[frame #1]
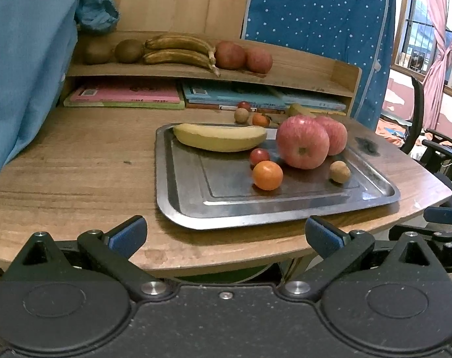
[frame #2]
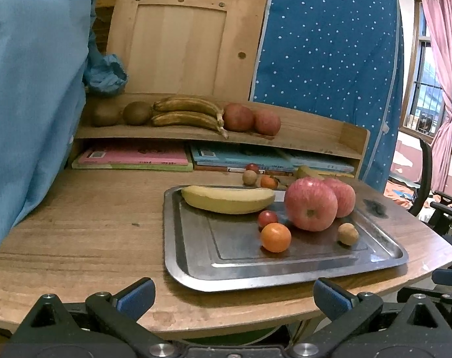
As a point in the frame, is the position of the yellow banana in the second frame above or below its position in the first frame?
below

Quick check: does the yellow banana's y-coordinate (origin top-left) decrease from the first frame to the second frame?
no

